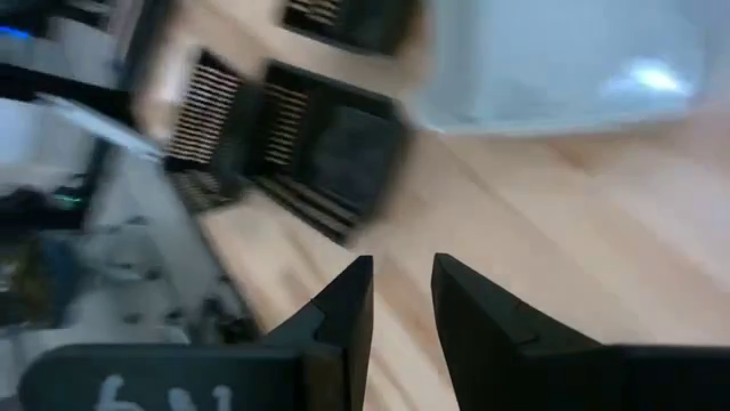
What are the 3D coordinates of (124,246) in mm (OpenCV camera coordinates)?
(-1711, 264, 2578)

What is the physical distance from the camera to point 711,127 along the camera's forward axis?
19.6cm

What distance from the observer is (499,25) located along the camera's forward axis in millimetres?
260

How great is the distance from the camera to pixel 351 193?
0.34 m

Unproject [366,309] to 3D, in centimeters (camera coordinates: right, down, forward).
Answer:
(-0.1, 2.4, 8.6)

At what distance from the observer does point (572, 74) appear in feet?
0.77

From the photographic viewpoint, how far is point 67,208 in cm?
66.0

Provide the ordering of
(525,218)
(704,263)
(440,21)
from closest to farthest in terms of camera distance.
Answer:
1. (704,263)
2. (525,218)
3. (440,21)

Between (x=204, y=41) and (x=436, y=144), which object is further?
(x=204, y=41)

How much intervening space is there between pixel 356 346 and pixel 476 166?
221 mm

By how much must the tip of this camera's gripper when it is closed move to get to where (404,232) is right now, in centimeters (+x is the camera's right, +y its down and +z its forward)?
(1.8, 0.1, 19.6)

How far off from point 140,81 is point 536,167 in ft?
1.97

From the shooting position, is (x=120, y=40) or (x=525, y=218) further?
(x=120, y=40)

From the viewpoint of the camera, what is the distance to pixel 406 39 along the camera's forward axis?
0.30m

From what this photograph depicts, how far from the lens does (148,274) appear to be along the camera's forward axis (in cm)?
238.4

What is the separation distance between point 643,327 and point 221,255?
0.42 meters

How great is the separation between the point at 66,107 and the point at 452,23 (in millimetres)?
546

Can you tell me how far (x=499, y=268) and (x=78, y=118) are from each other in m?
0.60

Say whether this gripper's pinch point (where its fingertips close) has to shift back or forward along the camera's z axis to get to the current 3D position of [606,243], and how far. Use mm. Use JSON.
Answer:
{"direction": "forward", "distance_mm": 114}

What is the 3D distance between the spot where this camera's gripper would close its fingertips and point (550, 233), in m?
0.17

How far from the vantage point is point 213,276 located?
455mm

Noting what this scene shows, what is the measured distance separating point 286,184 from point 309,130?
0.06m

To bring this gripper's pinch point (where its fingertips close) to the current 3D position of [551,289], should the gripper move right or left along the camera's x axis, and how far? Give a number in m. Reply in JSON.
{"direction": "right", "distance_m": 0.109}

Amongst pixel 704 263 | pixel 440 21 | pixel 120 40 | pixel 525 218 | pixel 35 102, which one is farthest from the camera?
pixel 120 40

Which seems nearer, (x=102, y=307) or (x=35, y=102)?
(x=35, y=102)

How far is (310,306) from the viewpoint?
0.07 m

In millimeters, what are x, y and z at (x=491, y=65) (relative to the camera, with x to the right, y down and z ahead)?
(87, -102, 263)
